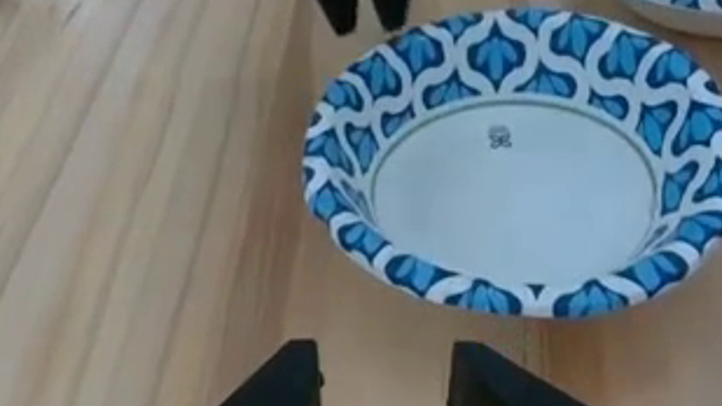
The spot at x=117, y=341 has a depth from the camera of 34cm.
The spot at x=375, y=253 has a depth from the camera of 27cm.
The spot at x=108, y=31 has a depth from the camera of 52cm.
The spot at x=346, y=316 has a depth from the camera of 33cm.
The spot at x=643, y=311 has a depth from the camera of 31cm.
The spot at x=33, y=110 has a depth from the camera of 47cm.
